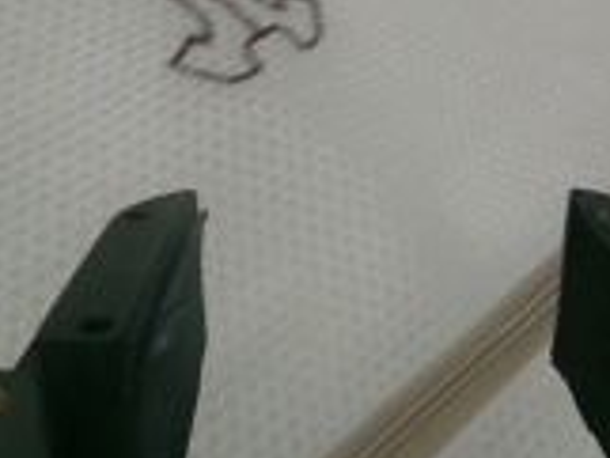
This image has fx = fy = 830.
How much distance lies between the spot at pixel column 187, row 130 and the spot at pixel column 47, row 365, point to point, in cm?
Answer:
11.1 centimetres
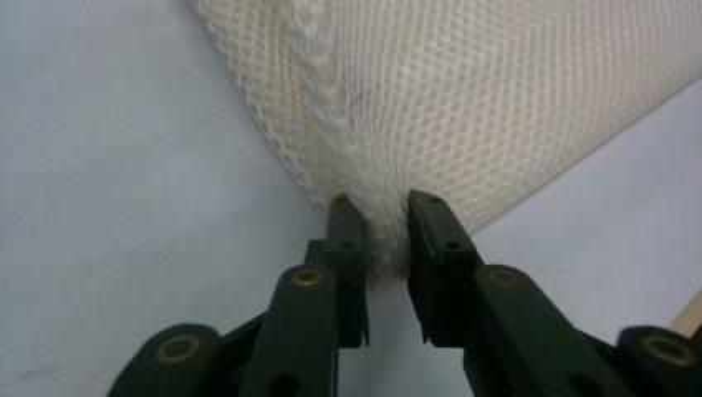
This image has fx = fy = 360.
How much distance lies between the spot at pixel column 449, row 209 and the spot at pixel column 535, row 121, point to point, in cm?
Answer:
9.1 centimetres
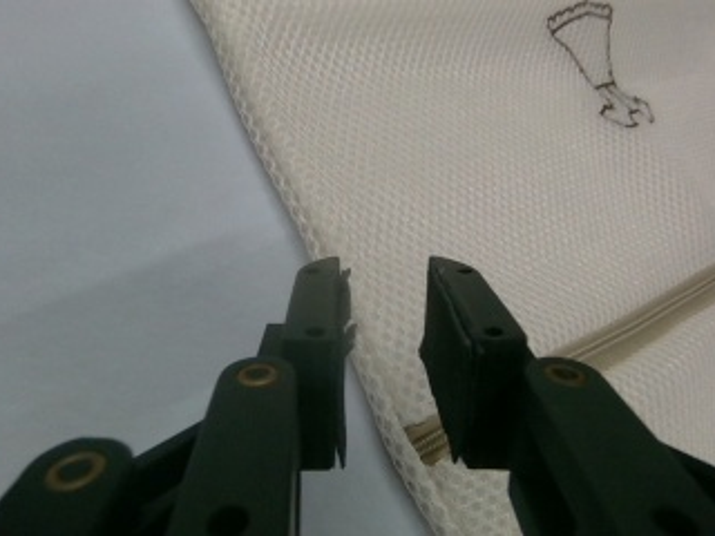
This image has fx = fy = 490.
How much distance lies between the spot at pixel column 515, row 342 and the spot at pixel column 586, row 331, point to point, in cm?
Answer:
12.6 centimetres
